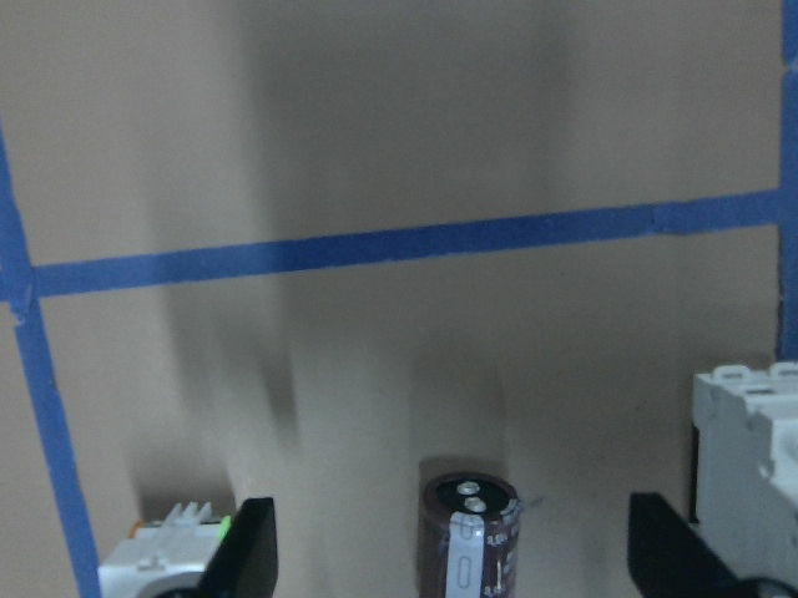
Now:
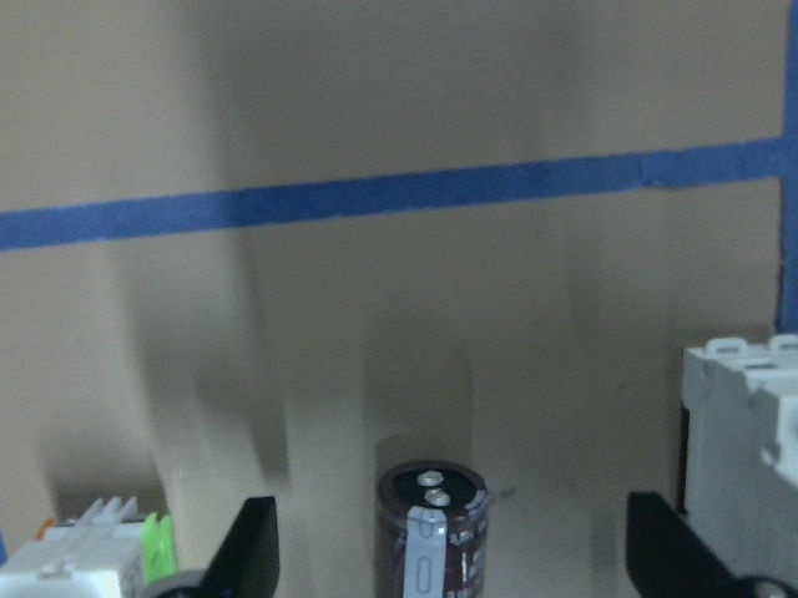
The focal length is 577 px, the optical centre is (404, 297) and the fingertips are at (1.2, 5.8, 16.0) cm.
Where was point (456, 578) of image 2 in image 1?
[492, 575]
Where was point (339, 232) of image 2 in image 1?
[389, 274]
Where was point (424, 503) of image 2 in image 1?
[464, 509]
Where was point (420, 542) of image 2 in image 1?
[461, 543]
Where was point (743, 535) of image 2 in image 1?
[746, 541]
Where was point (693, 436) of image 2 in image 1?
[703, 453]
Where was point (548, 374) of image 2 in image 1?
[572, 397]
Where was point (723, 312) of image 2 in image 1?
[729, 341]
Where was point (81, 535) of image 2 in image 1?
[168, 534]
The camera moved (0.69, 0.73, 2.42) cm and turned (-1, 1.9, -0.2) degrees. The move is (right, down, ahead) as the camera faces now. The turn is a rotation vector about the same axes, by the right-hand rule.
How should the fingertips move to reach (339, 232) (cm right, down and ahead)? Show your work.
Match in image 1: (389, 274)
Lens distortion: small
Without the rotation = (389, 274) rotated by (1, -1.9, 0.2) degrees = (370, 264)
Parallax in y = 264 - 232 = 32 px
Pixels from centre = 264 - 297 = -33 px
Depth = (focal length * move down - pixels from centre * move ahead) / parallax = (577 * 0.73 - (-33) * 2.42) / 32 = (421.21 - (-79.86)) / 32 = 501.07 / 32 = 15.7 cm
Right of the camera = (x - centre x) * depth / focal length = (339 - 404) * 15.7 / 577 = -1.8 cm
Down from the camera = (y - centre y) * depth / focal length = (232 - 297) * 15.7 / 577 = -1.8 cm
From the fingertips = (right, down, depth) - fingertips = (-1.8, -1.8, 15.7) - (1.2, 5.8, 16.0) = (-3.0, -7.6, -0.3) cm
Between the fingers? no
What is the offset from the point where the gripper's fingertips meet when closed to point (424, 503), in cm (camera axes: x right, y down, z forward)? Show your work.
Match in image 1: (464, 509)
Lens distortion: small
Without the rotation = (464, 509) rotated by (1, -1.9, 0.2) degrees = (444, 497)
Parallax in x = 444 - 424 = 20 px
Pixels from centre = 444 - 404 = 40 px
Depth = (focal length * move right - pixels from centre * move ahead) / parallax = (577 * 0.69 - 40 * 2.42) / 20 = (398.13 - 96.8) / 20 = 301.33 / 20 = 15.1 cm
Right of the camera = (x - centre x) * depth / focal length = (424 - 404) * 15.1 / 577 = 0.5 cm
Down from the camera = (y - centre y) * depth / focal length = (503 - 297) * 15.1 / 577 = 5.4 cm
From the fingertips = (right, down, depth) - fingertips = (0.5, 5.4, 15.1) - (1.2, 5.8, 16.0) = (-0.7, -0.4, -0.9) cm
Between the fingers? yes
